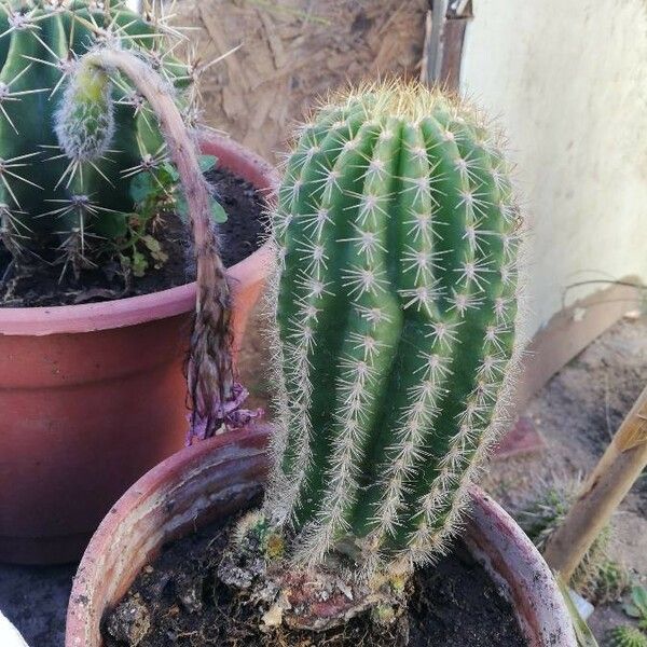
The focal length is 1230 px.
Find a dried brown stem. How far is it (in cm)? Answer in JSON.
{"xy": [205, 245], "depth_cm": 53.3}
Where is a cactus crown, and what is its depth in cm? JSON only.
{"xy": [390, 324], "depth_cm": 45.5}
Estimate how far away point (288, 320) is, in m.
0.475
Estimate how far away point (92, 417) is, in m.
0.618
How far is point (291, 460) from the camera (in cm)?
51.4
